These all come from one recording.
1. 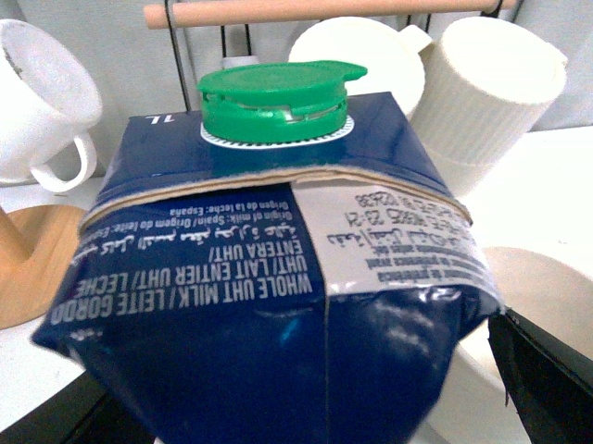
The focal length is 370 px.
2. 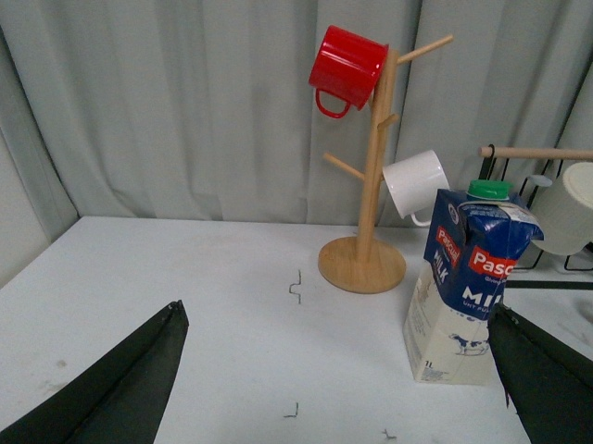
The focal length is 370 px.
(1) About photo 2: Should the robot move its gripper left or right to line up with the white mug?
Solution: right
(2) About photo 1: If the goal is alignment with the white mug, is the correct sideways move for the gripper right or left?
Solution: left
